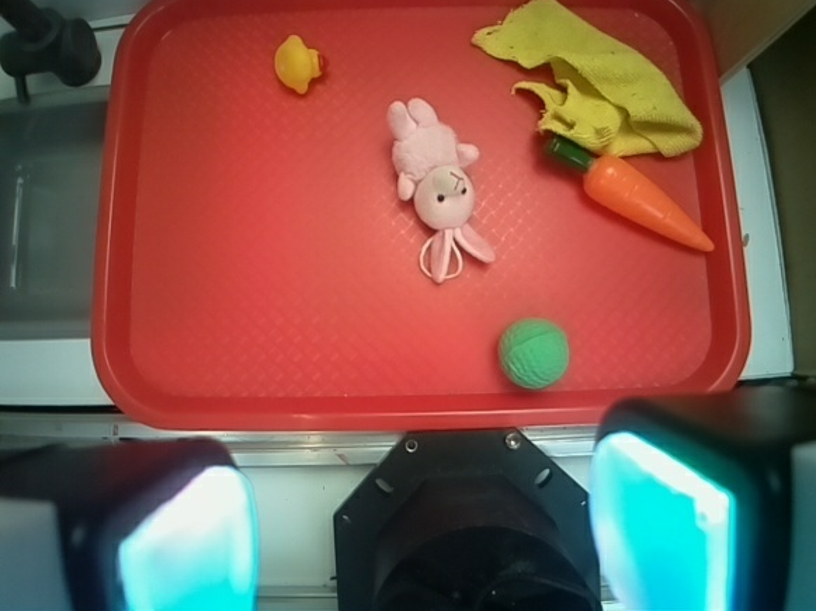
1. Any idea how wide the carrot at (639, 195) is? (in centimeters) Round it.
3
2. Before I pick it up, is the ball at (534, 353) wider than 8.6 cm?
no
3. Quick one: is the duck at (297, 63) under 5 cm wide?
yes
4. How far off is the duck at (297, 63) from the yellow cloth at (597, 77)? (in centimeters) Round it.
19
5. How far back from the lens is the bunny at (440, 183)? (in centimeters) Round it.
27
